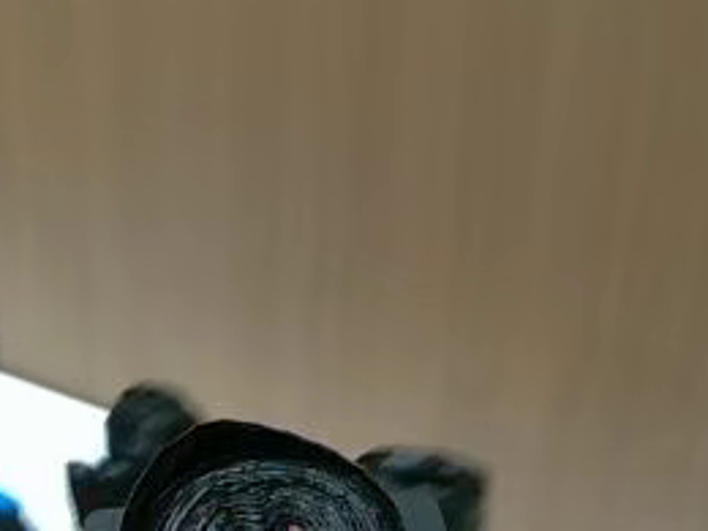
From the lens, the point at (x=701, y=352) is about 49.9cm away.
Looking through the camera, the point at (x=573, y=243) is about 50.4cm away.
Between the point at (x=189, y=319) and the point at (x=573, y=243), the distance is 23.0cm.
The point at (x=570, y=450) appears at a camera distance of 54.6cm.
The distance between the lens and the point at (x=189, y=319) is 61.8cm.
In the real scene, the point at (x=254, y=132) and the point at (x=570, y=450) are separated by 22.4cm, point to point.
